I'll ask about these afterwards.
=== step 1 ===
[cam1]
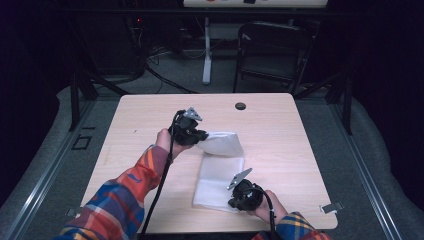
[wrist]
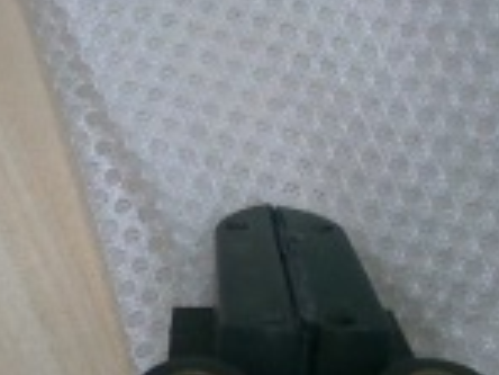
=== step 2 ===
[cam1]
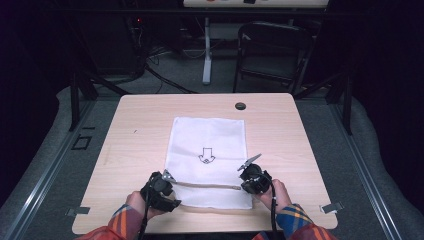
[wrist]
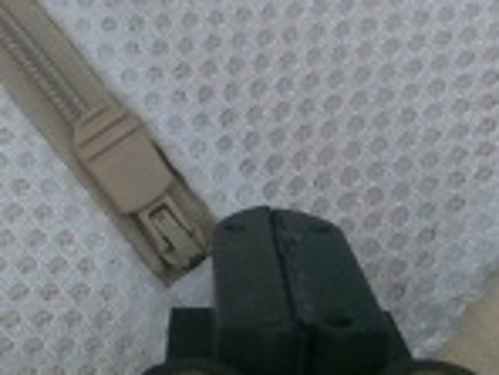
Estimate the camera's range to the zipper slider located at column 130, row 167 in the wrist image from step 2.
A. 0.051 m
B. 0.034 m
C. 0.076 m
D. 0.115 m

D

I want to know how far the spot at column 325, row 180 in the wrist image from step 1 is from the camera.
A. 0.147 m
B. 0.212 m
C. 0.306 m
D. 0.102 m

D

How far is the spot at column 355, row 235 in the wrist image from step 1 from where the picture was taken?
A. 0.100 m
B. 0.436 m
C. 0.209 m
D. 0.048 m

A

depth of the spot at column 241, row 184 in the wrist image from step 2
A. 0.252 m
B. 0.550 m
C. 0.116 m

C

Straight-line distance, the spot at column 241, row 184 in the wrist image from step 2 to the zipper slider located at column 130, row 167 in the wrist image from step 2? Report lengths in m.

0.018 m.

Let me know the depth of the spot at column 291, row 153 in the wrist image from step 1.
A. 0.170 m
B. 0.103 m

B

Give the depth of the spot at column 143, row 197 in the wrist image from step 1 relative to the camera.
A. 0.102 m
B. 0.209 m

A

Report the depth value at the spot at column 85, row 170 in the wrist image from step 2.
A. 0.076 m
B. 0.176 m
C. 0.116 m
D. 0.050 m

C

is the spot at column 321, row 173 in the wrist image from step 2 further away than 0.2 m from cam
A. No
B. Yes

A

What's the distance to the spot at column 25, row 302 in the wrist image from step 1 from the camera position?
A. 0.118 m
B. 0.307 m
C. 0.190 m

A

